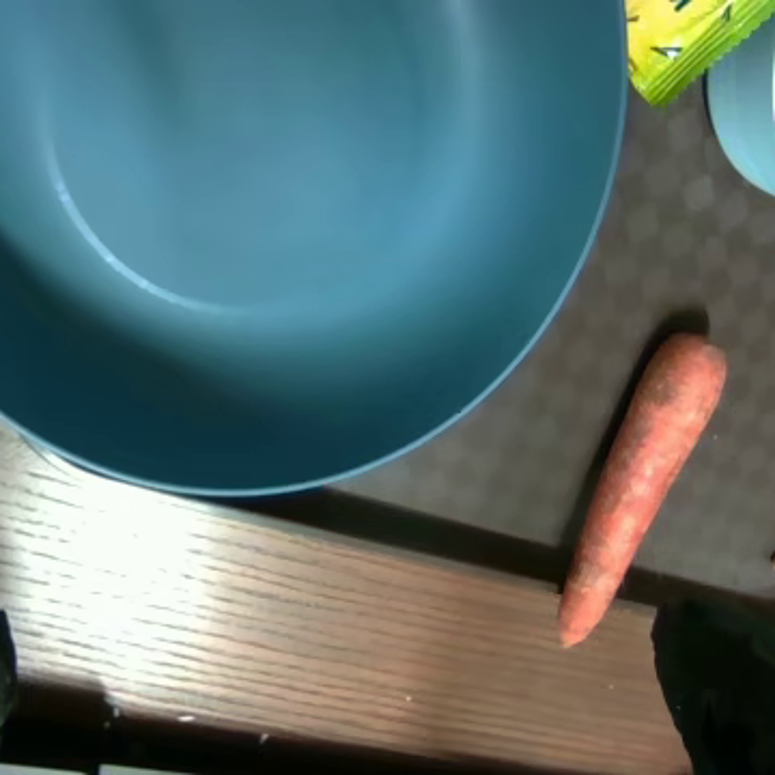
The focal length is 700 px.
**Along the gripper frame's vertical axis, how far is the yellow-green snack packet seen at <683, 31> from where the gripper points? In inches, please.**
up: 3.0

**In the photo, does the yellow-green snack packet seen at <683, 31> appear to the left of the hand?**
no

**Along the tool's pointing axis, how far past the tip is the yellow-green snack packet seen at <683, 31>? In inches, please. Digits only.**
6.2

